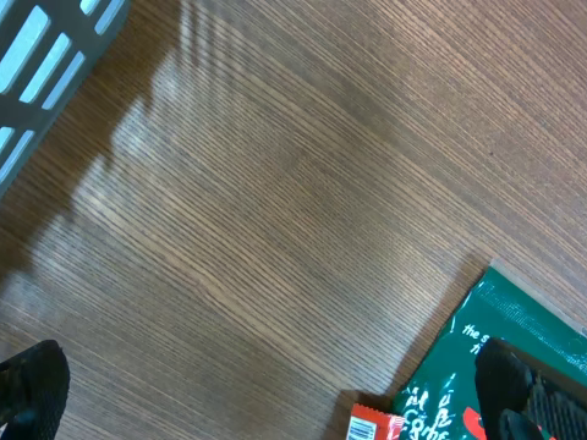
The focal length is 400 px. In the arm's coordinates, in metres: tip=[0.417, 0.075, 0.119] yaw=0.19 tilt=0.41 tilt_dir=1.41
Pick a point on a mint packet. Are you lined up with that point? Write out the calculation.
Mint packet: at (505, 311)
Going straight down, the gripper lands at: (238, 263)
Error right in the image: about 0.170 m
Error up in the image: about -0.035 m
Image right, in the arm's axes = (cos(yaw), sin(yaw)) = (cos(0.19), sin(0.19)) = (0.982, 0.189)
Image up, in the arm's axes = (-sin(yaw), cos(yaw)) = (-0.189, 0.982)
Move = error right * image right + error up * image up = 0.170 * (0.982, 0.189) + (-0.035) * (-0.189, 0.982) = (0.174, -0.002) m
Target = tip + move = (0.417, 0.075) + (0.174, -0.002) = (0.591, 0.073) m
Distance to move = sqrt(0.174^2 + (-0.002)^2) = 0.174 m
Lined up (within 0.02 m)? 0.174 >= 0.02, so no
